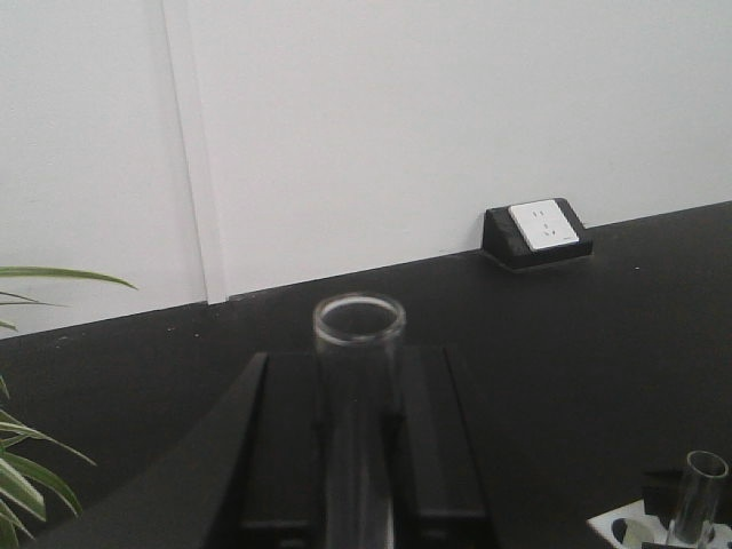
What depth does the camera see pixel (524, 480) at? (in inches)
3.1

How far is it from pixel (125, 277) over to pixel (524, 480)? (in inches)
29.3

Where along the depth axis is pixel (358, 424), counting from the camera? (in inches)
3.8

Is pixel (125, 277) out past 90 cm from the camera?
Nope.

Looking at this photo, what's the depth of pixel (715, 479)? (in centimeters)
27.4

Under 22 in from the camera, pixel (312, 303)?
Nope.

